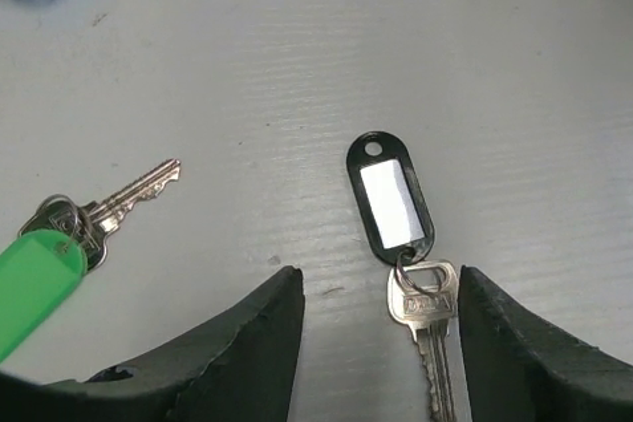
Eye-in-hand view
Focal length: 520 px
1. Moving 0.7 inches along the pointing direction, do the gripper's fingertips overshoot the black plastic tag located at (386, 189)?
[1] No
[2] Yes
1
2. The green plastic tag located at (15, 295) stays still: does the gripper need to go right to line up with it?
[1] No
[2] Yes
1
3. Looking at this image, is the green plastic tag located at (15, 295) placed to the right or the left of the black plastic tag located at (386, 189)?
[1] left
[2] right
1
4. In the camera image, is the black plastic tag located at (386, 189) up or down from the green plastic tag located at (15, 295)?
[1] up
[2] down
1
